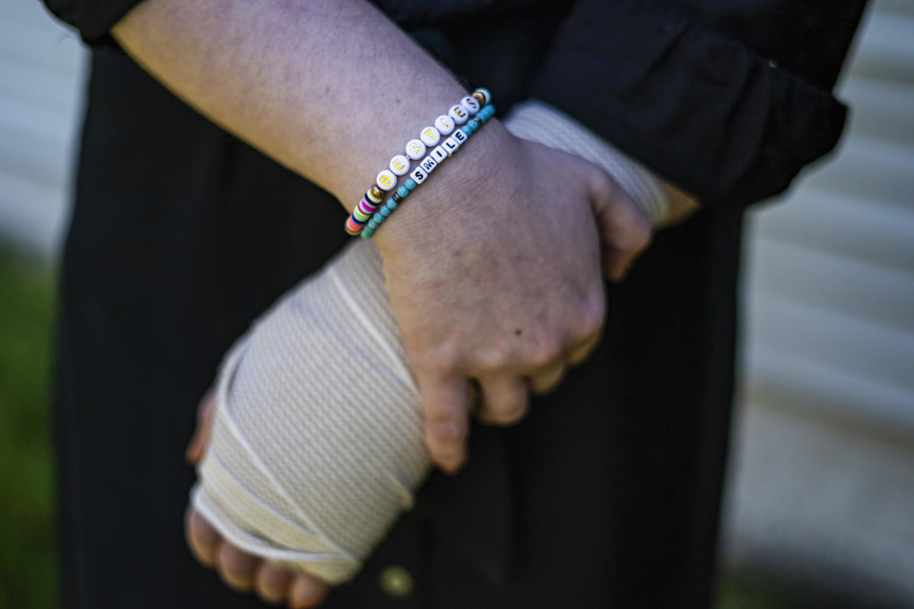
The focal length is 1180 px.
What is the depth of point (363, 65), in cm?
39.1
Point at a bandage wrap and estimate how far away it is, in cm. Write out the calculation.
Pixel: (338, 401)
Opposite edges: (229, 540), (565, 116)
Span in the image = √((565 - 229)² + (540 - 116)²) = 541 px
Real span ≈ 19.5 cm
Depth = focal length · real span / span in the image = 1180 · 19.5 / 541 = 42.5 cm
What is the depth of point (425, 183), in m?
0.39
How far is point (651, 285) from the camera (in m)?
0.50
